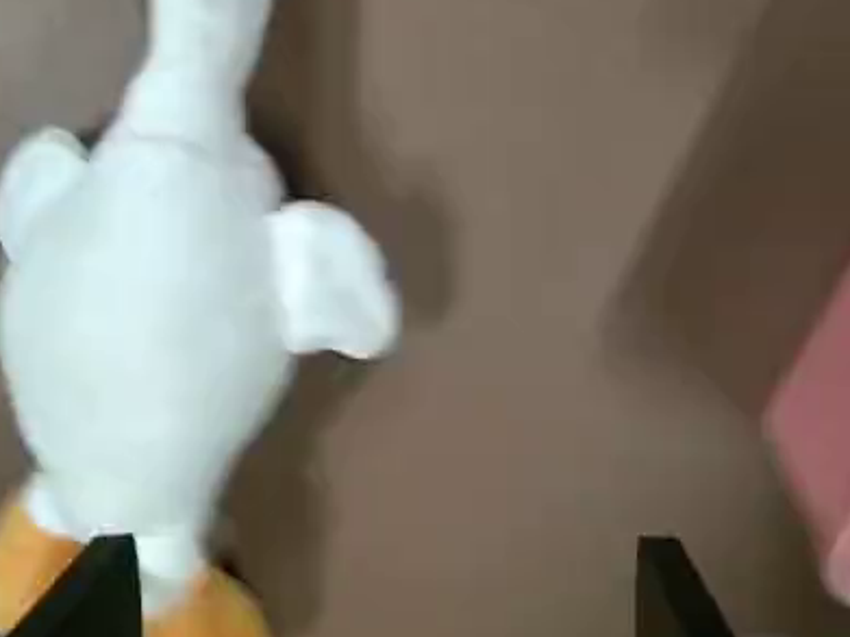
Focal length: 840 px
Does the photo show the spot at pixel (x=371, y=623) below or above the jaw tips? below
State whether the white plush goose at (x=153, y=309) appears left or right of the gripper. left
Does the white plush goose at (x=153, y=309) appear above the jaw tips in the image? yes
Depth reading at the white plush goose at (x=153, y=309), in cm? 27.1
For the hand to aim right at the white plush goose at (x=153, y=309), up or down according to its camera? up
